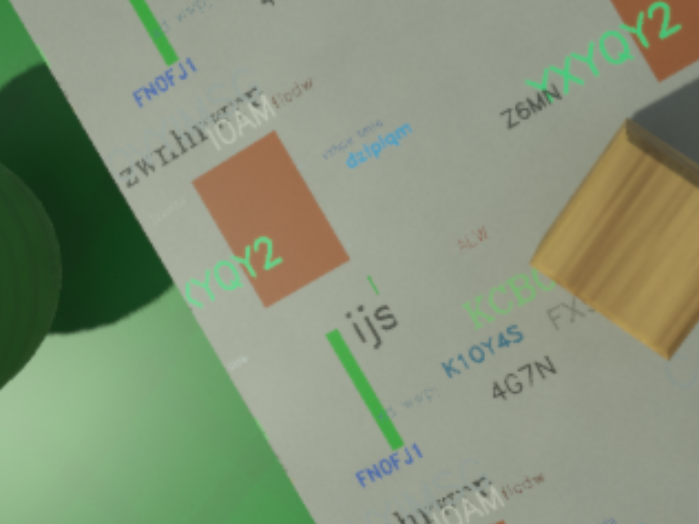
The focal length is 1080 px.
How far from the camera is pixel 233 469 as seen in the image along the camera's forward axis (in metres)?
0.245

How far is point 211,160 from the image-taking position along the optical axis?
19.6 centimetres

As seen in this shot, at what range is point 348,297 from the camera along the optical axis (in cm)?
19.4

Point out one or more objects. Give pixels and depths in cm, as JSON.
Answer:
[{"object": "book", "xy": [443, 60], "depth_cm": 18.1}, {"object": "cube", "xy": [649, 239], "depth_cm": 15.4}]

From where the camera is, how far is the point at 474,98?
181 mm
